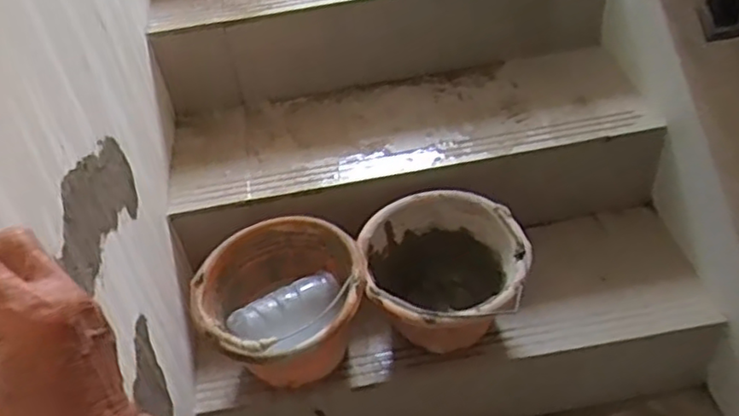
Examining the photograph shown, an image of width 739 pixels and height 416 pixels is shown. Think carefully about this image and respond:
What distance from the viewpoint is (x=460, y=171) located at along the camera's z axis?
1132mm

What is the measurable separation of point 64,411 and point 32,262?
77mm

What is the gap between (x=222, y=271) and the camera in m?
1.00

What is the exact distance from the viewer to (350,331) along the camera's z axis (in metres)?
1.07

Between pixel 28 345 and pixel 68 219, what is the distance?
399mm

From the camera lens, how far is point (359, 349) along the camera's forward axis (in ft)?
3.50

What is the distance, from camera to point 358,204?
3.677 ft

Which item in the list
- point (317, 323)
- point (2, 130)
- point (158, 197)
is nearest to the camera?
point (2, 130)

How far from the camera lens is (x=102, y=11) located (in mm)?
902

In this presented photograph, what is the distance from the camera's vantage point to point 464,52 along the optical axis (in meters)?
1.32

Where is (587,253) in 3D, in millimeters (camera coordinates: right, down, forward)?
(387, 81, 1205)

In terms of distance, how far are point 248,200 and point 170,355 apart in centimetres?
27.0

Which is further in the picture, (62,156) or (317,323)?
(317,323)

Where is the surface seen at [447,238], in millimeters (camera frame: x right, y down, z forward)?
(122, 47, 1059)

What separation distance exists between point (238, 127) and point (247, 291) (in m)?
0.33

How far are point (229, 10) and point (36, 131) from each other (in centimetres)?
59.2

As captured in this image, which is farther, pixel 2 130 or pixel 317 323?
pixel 317 323

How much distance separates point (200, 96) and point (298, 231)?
39.2 centimetres

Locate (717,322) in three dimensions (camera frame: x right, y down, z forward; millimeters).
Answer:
(520, 172, 1014)

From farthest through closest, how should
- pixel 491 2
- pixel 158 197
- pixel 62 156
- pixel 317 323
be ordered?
pixel 491 2, pixel 158 197, pixel 317 323, pixel 62 156

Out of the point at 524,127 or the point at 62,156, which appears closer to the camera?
the point at 62,156

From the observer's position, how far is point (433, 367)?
106.2 centimetres

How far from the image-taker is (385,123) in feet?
3.96
